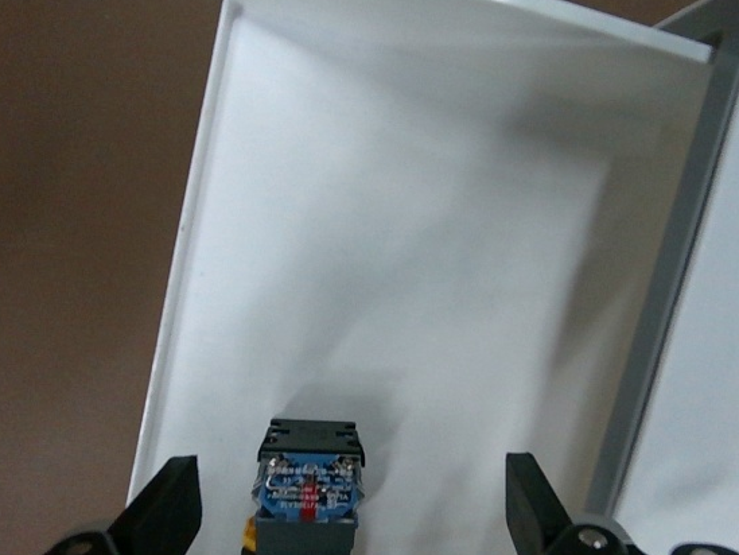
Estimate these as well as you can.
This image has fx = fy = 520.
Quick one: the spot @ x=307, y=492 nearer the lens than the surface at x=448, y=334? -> Yes
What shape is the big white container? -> It is rectangular, like a shallow open box.
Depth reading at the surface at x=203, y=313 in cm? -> Around 19.0 cm
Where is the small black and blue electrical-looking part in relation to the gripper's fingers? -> Between the two fingers
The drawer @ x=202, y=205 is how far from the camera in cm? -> Around 18.5 cm
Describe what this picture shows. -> A gripper's two black fingers reach over an open white drawer or box-like container, with a small black and blue electrical-looking part between them and a brown surface to the left.
